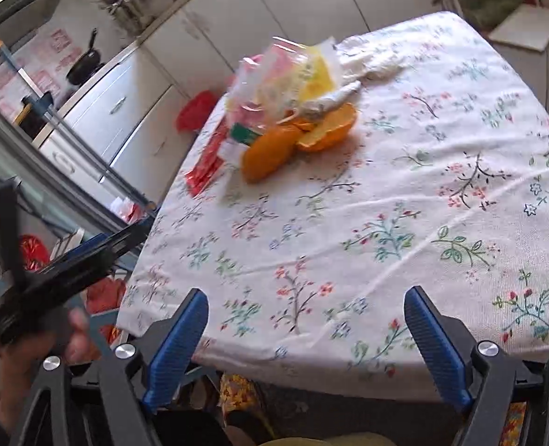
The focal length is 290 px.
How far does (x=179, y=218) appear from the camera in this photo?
1.238 feet

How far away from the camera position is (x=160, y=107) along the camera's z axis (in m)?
1.432

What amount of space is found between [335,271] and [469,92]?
0.215 m

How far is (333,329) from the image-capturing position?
170 millimetres

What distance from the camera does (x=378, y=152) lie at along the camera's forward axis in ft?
0.779

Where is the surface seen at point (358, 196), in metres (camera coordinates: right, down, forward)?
(0.067, -0.021, 0.222)

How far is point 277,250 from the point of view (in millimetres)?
240

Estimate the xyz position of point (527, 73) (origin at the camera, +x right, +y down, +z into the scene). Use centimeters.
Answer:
(63.5, -38.9, 44.0)

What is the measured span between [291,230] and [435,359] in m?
0.175

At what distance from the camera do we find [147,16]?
1443 millimetres

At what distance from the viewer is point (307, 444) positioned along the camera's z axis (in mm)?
274

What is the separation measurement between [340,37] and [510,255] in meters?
1.324

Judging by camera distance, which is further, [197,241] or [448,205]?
[197,241]

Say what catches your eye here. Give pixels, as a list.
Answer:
- bench (525, 29)

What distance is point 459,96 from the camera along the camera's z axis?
0.214 meters

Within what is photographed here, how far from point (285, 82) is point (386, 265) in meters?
0.244

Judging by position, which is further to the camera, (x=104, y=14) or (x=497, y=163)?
(x=104, y=14)
